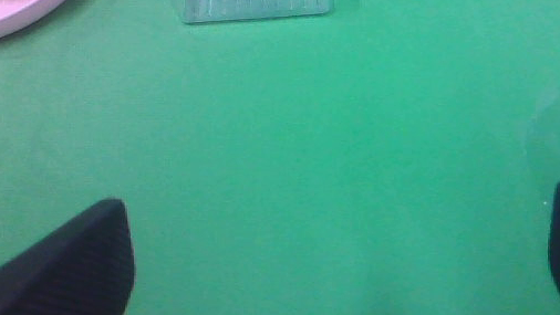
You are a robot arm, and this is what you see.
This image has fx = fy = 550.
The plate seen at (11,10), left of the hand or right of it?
left
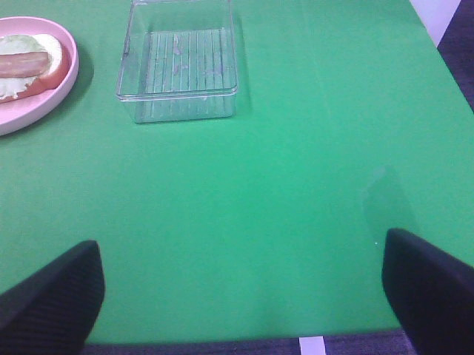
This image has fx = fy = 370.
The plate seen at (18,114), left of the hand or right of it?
left
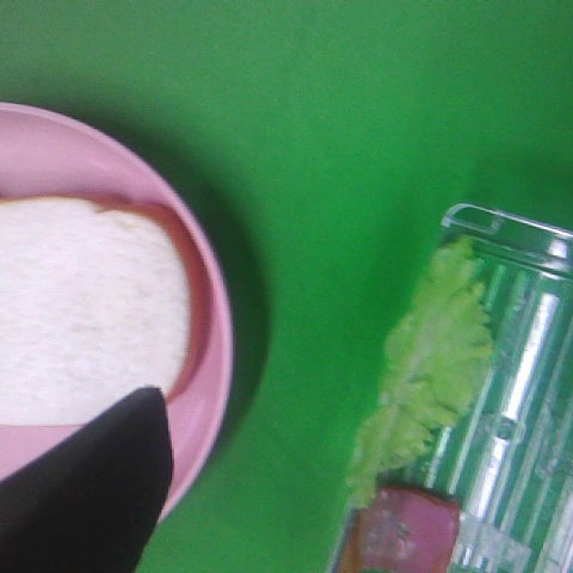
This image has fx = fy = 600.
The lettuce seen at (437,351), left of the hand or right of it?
right
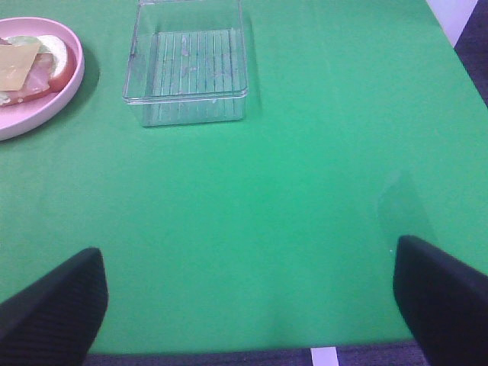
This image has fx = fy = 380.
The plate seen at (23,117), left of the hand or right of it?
left
